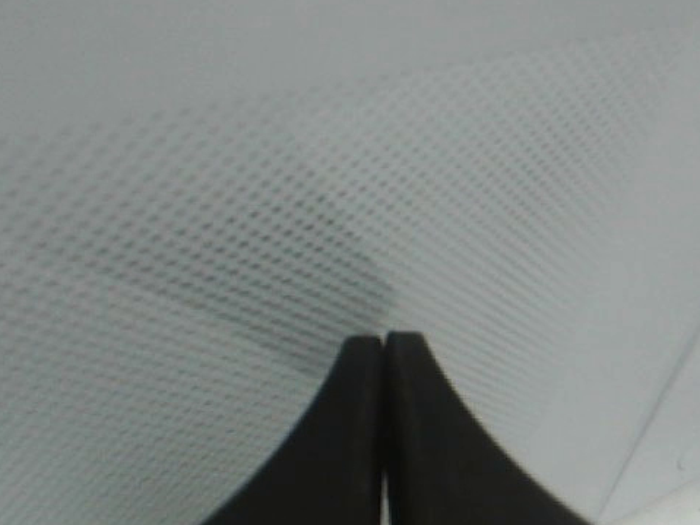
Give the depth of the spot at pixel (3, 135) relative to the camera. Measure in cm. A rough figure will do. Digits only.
9
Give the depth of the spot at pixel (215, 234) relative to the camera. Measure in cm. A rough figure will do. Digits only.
11
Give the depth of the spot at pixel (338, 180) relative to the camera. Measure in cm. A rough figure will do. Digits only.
12
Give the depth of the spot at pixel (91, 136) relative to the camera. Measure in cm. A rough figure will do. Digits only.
9
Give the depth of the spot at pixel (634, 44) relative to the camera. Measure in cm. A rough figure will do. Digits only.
13
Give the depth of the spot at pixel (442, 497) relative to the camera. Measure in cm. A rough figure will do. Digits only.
7
